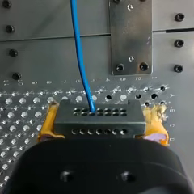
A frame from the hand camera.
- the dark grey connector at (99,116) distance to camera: 11.5 centimetres.
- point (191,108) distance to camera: 31.6 centimetres.
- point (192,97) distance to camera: 31.3 centimetres.
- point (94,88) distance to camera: 32.5 centimetres.
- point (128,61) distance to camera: 30.8 centimetres.
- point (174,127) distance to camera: 32.4 centimetres.
